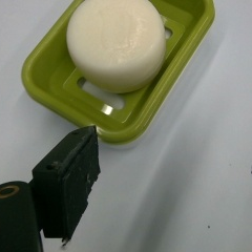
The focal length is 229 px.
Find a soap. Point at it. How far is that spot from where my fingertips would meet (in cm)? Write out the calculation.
Where the fingertips would meet: at (175, 141), depth: about 11.4 cm
Soap: at (116, 43), depth: about 14.2 cm
Forward = object depth - fingertip depth = 14.2 - 11.4 = 2.8 cm
Right of the fingertips: about -3.5 cm
Down from the fingertips: about -5.9 cm
Distance = sqrt(forward^2 + right^2 + down^2) = sqrt(2.8^2 + (-3.5)^2 + (-5.9)^2) = 7.4 cm
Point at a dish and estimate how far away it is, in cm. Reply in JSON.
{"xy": [49, 70], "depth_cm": 16.1}
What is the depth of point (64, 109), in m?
0.142
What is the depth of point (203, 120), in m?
0.175
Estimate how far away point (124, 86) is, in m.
0.153
